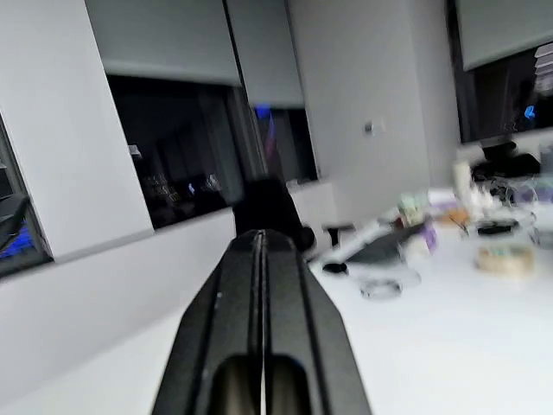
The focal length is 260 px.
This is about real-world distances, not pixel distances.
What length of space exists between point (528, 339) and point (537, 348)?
0.081 ft

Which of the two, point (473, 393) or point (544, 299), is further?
point (544, 299)

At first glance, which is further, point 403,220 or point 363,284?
point 403,220

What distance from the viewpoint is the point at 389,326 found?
0.56 m

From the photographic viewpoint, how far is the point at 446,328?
0.51 metres

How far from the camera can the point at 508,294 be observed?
57.0 centimetres

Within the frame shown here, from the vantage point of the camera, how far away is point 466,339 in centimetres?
47.5

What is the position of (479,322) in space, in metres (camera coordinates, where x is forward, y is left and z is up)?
(0.510, -0.410, -0.193)

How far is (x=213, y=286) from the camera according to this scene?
6.7cm

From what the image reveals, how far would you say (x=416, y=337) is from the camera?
1.671ft

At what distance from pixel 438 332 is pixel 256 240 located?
1.897 ft

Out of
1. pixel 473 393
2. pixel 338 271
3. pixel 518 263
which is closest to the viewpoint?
pixel 473 393

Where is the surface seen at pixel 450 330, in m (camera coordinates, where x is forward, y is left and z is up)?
(0.504, -0.349, -0.206)

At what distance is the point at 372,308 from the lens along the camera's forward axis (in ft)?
2.10

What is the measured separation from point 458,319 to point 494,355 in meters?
0.11

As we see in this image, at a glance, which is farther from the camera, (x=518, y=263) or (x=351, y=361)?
(x=518, y=263)

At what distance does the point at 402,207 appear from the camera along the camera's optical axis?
3.472 ft

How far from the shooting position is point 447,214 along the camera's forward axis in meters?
1.08

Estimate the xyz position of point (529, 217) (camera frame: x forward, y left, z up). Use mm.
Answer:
(942, -941, 20)

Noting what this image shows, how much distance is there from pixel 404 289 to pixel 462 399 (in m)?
0.34

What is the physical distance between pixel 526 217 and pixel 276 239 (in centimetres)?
127.0

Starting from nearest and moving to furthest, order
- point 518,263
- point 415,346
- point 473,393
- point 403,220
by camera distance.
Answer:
point 473,393, point 415,346, point 518,263, point 403,220

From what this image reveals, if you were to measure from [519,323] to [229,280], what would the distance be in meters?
0.65
